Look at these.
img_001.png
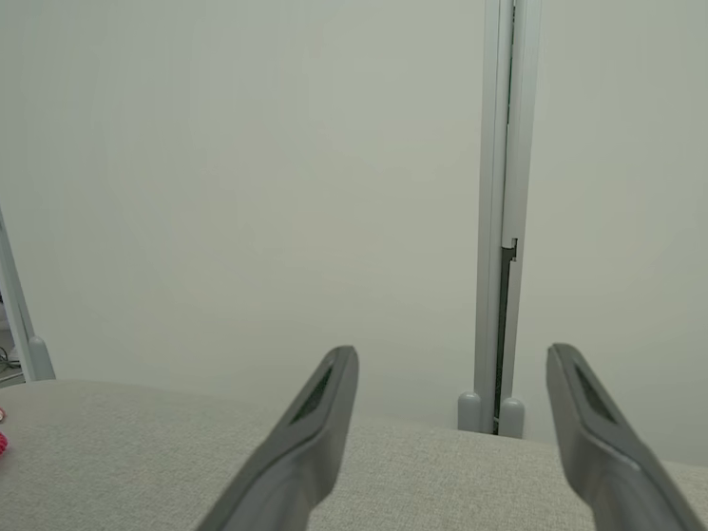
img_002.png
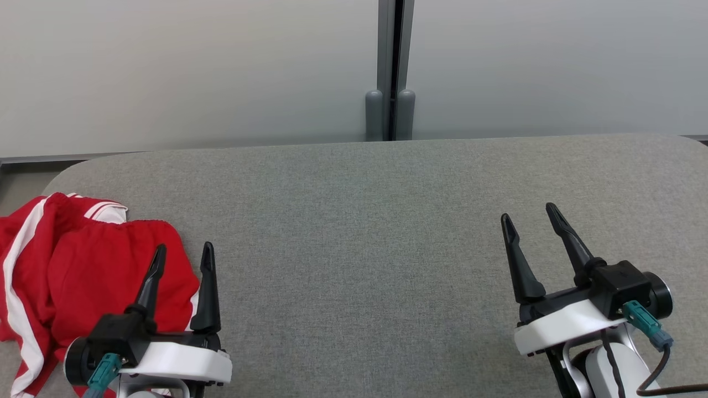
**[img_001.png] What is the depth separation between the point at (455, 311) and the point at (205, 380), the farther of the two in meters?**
About 0.247m.

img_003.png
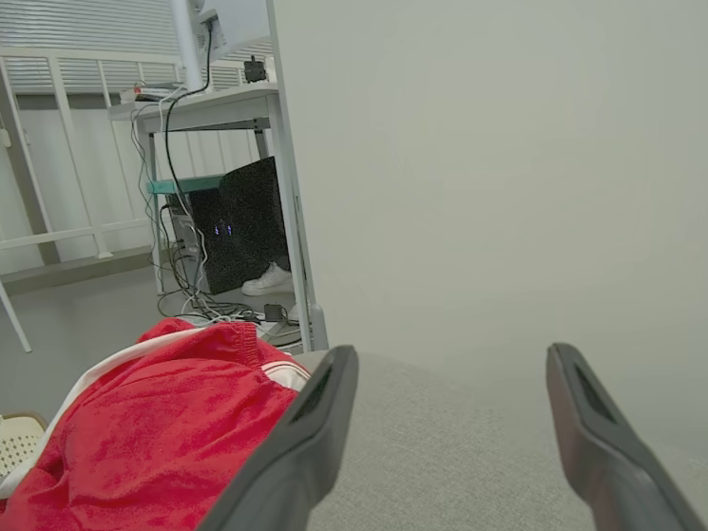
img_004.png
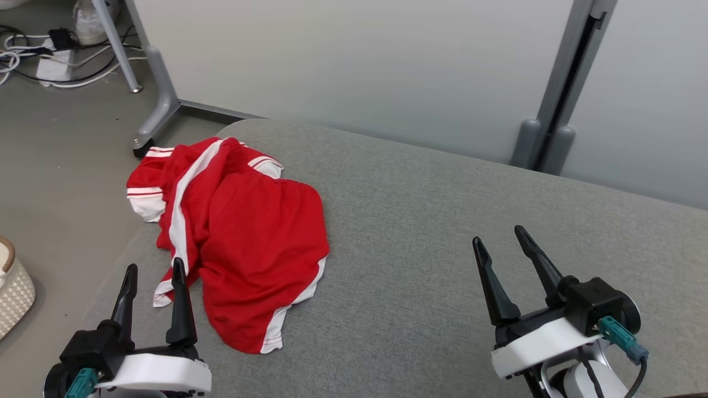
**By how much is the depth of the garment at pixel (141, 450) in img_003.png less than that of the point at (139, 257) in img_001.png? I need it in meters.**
0.607m.

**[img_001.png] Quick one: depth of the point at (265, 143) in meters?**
About 0.797m.

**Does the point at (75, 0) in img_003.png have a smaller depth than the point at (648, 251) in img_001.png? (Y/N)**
N.

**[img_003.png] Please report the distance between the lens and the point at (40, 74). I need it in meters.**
About 2.777m.

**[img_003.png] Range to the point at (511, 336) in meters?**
About 0.793m.

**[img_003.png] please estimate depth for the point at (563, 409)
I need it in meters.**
About 0.082m.

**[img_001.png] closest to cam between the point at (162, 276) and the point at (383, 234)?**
The point at (383, 234).

